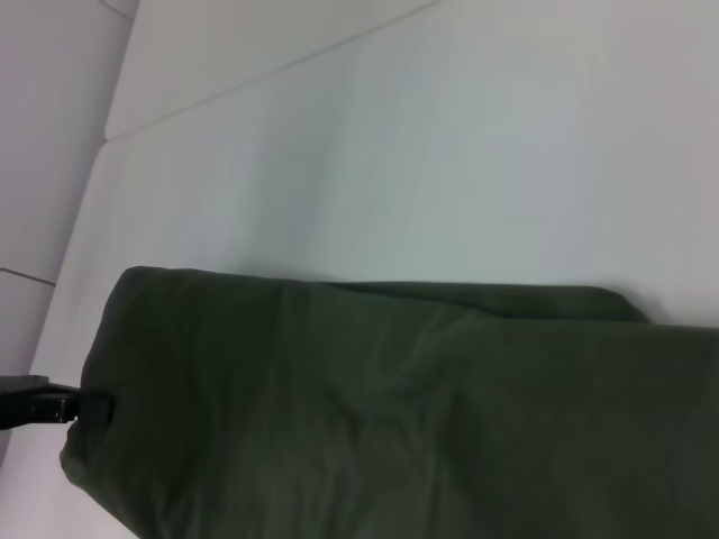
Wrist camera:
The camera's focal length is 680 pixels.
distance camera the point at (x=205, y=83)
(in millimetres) 725
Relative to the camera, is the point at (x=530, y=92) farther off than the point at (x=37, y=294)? no
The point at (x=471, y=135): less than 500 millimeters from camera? yes
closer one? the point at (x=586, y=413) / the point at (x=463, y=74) point at (x=586, y=413)
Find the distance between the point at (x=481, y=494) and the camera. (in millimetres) 318
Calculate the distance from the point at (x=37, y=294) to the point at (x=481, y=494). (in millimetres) 748
